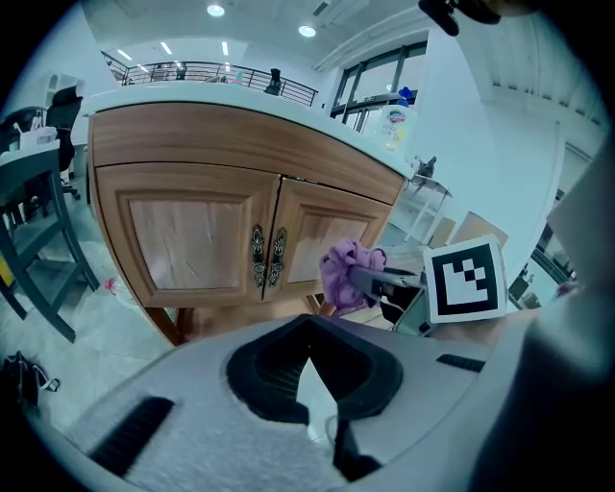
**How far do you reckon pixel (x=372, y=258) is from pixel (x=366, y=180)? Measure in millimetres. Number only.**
150

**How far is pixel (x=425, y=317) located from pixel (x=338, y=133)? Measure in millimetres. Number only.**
252

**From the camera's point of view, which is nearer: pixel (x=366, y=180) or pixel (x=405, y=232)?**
pixel (x=366, y=180)

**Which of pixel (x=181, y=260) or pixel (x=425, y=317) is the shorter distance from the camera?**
pixel (x=425, y=317)

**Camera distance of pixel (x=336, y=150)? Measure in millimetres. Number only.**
200

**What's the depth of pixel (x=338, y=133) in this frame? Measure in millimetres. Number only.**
183

